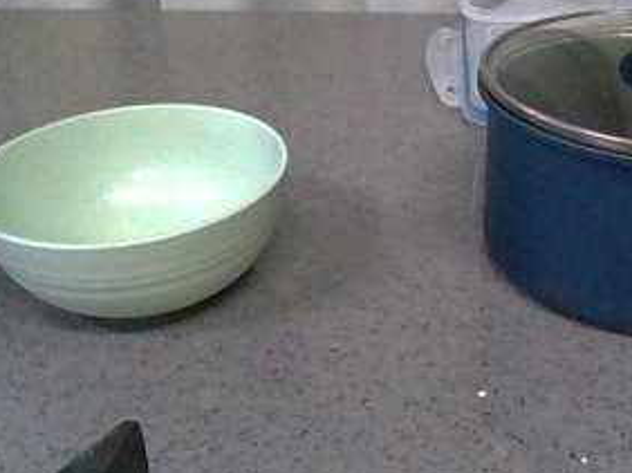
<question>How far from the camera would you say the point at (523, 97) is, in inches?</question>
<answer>Roughly 13.7 in.</answer>
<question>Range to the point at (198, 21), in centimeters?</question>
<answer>Roughly 75.7 cm.</answer>
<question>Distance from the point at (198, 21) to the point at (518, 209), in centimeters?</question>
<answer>Roughly 46.1 cm.</answer>
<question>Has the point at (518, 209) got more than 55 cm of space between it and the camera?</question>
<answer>No.</answer>
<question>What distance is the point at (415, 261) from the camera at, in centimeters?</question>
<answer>Roughly 41.5 cm.</answer>
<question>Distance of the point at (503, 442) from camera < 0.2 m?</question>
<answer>No.</answer>
